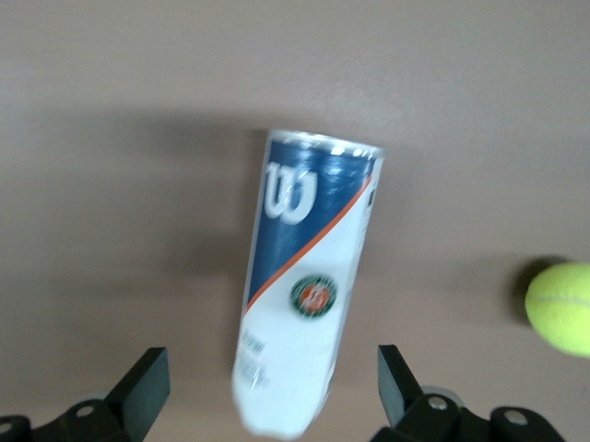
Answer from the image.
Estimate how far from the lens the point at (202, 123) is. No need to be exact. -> Looks like 10 in.
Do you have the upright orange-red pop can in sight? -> No
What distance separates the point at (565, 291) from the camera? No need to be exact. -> The depth is 10 in.
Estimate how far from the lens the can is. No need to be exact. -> Around 9 in.
